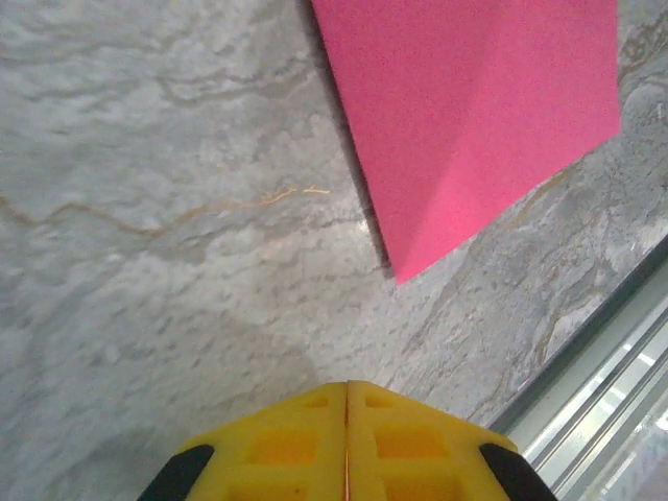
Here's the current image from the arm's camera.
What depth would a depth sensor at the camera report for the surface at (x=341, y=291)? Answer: Approx. 9.3 centimetres
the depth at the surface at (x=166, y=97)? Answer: Approx. 6.5 centimetres
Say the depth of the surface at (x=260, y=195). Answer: Approx. 7.7 centimetres
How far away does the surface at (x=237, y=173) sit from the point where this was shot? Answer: Approx. 7.4 centimetres
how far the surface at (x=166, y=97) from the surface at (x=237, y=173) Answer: Approx. 1.7 centimetres
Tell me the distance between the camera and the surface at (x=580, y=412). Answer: Approx. 17.9 centimetres
